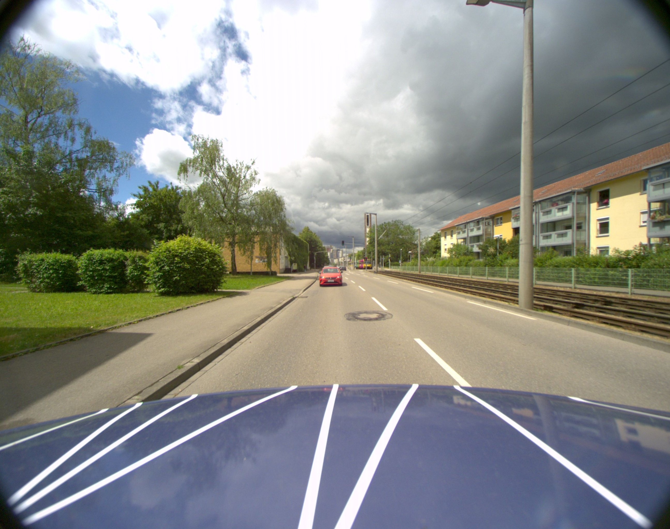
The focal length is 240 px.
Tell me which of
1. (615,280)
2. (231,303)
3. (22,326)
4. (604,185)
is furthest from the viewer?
(604,185)

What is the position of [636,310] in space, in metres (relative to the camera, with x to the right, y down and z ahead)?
(9.99, 1.45, 7.84)

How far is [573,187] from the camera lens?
959 inches

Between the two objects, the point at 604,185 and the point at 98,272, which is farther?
the point at 604,185

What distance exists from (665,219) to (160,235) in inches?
1752

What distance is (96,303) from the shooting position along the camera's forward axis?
343 inches

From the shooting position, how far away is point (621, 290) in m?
12.1

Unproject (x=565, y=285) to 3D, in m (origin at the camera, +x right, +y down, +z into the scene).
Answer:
(14.38, 1.17, 14.78)

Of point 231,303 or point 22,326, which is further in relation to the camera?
point 231,303

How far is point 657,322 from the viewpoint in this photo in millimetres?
6162

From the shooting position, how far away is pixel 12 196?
47.3ft

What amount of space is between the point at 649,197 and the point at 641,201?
2.57m

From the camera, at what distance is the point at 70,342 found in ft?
15.3

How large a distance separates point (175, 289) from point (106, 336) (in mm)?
5090

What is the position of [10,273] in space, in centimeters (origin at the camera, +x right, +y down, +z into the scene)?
(-2241, 46, 1618)

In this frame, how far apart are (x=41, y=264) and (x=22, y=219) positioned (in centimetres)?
814

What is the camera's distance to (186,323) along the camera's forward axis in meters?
6.50

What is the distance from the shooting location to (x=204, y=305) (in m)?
8.87

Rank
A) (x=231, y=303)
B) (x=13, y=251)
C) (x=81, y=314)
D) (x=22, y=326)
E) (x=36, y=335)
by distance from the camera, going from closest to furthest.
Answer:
(x=36, y=335) → (x=22, y=326) → (x=81, y=314) → (x=231, y=303) → (x=13, y=251)

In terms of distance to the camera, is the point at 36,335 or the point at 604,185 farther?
the point at 604,185

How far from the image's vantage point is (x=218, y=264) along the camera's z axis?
36.2ft

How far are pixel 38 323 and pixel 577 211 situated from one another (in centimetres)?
3545

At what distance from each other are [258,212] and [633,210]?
3262 centimetres
